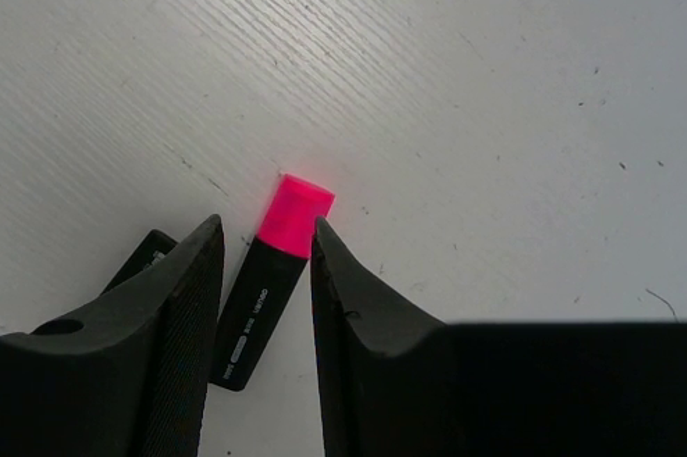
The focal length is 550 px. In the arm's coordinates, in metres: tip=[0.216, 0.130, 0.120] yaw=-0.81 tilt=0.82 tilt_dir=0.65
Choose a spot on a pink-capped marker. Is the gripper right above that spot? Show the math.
Pink-capped marker: pixel (274, 277)
Spot straight below the gripper: (249, 186)
Error right in the picture ≈ 0.011 m
Error up in the picture ≈ -0.041 m
Picture right, in the arm's axes = (cos(yaw), sin(yaw)) = (cos(-0.81), sin(-0.81)) = (0.689, -0.724)
Picture up, in the arm's axes = (-sin(yaw), cos(yaw)) = (0.724, 0.689)
Move = error right · picture right + error up · picture up = 0.011 · (0.689, -0.724) + (-0.041) · (0.724, 0.689) = (-0.022, -0.036) m
Target = tip + move = (0.216, 0.130) + (-0.022, -0.036) = (0.194, 0.094) m
Distance to move = √((-0.022)² + (-0.036)²) = 0.042 m
Lined up (within 0.02 m)? 0.042 ≥ 0.02, so no
